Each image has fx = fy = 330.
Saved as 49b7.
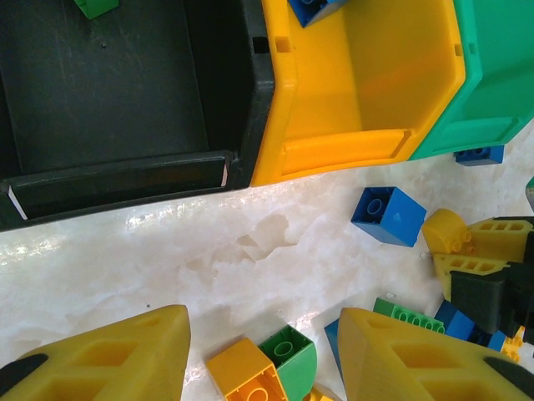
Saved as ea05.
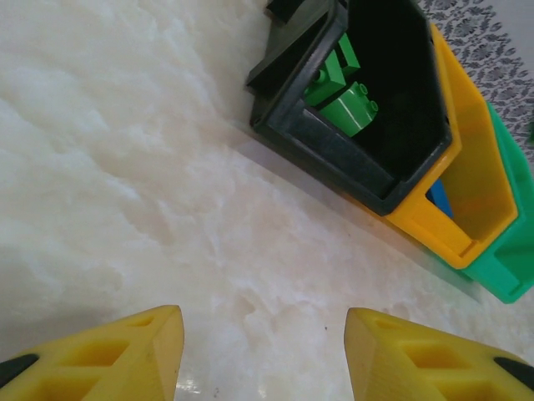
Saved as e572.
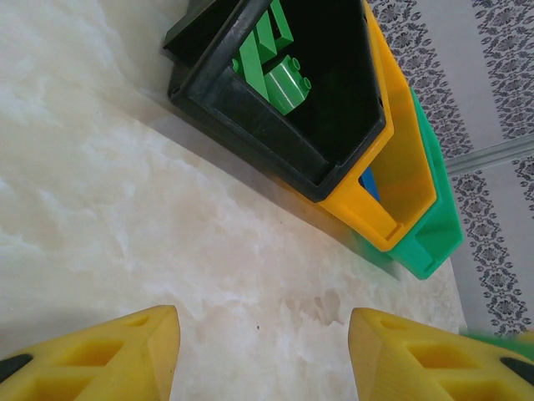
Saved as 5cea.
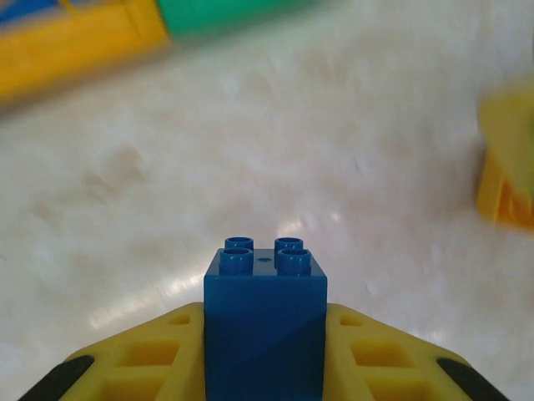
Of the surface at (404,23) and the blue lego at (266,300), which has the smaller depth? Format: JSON {"answer": "blue lego at (266,300)"}
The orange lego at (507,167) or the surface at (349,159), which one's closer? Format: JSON {"answer": "orange lego at (507,167)"}
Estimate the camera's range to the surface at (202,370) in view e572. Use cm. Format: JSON {"answer_cm": 14.6}
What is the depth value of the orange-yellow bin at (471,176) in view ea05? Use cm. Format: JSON {"answer_cm": 31.3}
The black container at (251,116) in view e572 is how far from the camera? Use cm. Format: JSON {"answer_cm": 16.4}
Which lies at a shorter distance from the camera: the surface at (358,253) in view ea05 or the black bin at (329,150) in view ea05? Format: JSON {"answer": "black bin at (329,150) in view ea05"}
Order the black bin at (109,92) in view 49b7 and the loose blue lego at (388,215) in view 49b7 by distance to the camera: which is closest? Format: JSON {"answer": "black bin"}
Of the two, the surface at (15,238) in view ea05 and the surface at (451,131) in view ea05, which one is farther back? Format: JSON {"answer": "surface at (451,131) in view ea05"}
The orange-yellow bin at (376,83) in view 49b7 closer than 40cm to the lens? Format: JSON {"answer": true}
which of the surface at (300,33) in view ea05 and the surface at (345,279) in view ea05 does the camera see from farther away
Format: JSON {"answer": "surface at (345,279) in view ea05"}
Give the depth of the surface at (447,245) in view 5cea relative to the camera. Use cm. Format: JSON {"answer_cm": 21.1}
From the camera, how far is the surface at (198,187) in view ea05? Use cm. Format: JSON {"answer_cm": 17.0}
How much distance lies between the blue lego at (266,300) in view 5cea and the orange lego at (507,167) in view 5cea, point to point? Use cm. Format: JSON {"answer_cm": 9.9}
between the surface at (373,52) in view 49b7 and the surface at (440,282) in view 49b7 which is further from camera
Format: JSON {"answer": "surface at (440,282) in view 49b7"}
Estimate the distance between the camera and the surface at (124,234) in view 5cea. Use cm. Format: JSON {"answer_cm": 20.7}
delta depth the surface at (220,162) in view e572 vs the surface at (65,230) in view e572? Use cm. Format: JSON {"answer_cm": 7.8}
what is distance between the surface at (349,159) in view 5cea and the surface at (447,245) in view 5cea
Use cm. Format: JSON {"answer_cm": 8.4}
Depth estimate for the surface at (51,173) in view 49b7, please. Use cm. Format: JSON {"answer_cm": 13.0}
